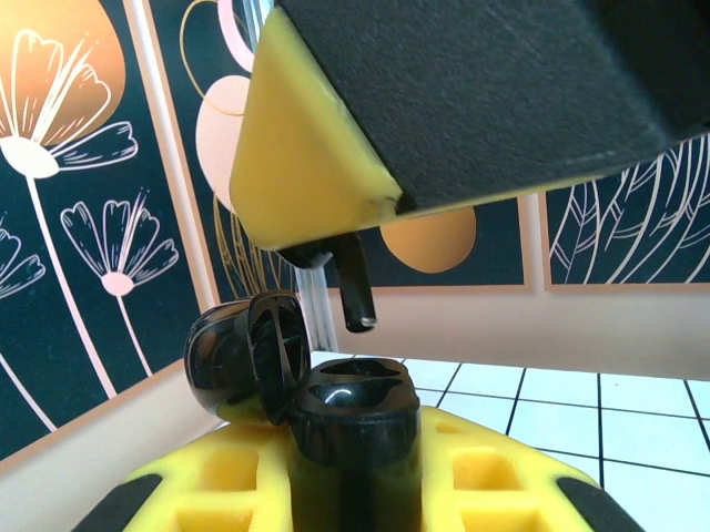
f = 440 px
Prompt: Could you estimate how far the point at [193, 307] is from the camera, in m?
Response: 0.662

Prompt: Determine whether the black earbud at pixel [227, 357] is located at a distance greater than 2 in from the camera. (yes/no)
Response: Yes.

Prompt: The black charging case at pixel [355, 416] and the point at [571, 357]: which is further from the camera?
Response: point at [571, 357]

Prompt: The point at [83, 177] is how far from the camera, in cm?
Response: 52.6

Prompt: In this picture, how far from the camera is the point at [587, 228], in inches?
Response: 25.8

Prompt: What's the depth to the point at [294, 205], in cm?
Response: 7.4

